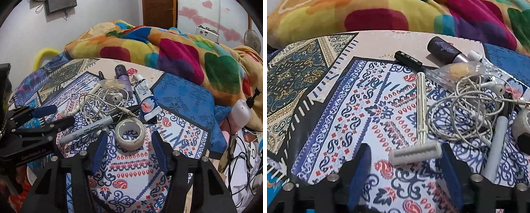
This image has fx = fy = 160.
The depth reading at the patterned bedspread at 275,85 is 19 cm.
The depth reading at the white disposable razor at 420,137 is 13 cm.
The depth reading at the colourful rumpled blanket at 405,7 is 29 cm.
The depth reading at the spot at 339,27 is 29 cm.
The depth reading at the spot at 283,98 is 17 cm.
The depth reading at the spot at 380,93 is 17 cm.
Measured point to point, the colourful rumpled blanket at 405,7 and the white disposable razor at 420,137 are 28 cm apart.
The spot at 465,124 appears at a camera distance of 14 cm.
